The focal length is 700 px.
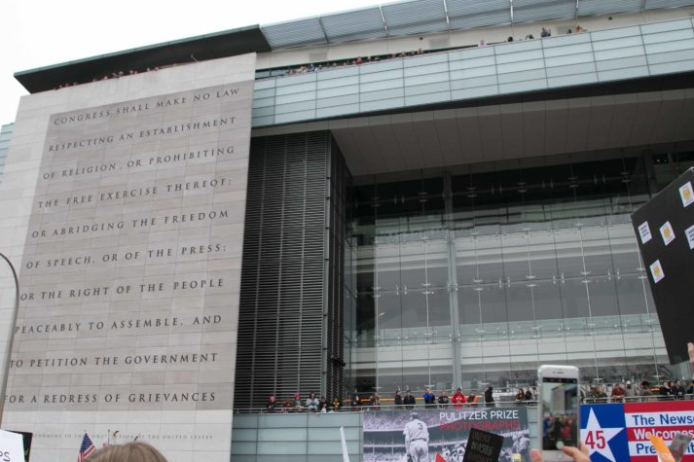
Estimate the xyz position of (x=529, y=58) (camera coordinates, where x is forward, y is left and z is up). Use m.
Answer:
(35.81, -9.10, 8.63)

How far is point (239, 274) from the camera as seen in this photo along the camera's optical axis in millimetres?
32652

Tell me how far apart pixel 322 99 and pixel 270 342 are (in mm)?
13102

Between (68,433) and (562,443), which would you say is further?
(68,433)

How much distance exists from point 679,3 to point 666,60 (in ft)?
20.3

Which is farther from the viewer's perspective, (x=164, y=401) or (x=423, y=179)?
(x=423, y=179)

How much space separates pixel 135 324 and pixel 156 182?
25.1ft

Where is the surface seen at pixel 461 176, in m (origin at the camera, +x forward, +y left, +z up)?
(42.92, -6.92, 3.29)

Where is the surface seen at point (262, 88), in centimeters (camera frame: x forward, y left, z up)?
(3876, 470, 785)

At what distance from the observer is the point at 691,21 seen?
1380 inches

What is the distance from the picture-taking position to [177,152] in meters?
36.5

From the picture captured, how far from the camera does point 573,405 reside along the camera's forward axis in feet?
10.2

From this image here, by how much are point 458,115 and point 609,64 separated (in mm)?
7612

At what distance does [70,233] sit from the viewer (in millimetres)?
36160

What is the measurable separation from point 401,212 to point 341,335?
940 centimetres

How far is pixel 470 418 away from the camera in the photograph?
97.8 feet

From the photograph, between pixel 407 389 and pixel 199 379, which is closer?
pixel 199 379

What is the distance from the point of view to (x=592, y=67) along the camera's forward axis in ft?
115

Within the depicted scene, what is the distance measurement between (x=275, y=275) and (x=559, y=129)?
1740cm

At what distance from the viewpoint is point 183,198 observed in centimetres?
3525

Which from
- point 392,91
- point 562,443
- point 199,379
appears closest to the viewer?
point 562,443

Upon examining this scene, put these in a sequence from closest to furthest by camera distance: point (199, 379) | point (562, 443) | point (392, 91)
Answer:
point (562, 443) < point (199, 379) < point (392, 91)

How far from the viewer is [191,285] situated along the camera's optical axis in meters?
33.1
